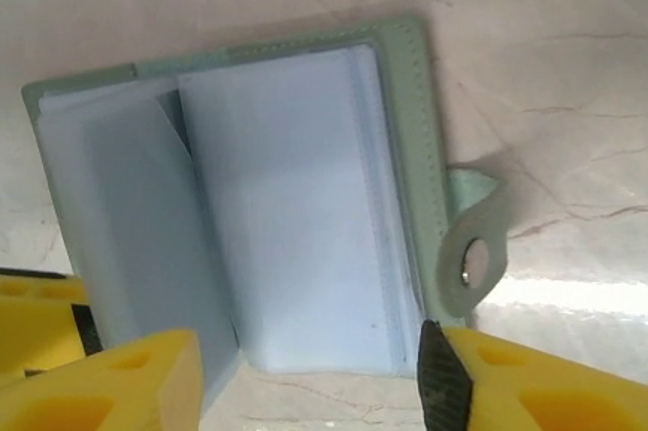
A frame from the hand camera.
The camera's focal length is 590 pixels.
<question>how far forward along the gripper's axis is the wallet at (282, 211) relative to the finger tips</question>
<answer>2.9 in</answer>
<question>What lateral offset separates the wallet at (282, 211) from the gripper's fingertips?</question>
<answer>left: 0.3 in</answer>
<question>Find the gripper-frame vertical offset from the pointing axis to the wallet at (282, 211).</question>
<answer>down: 0.8 in</answer>
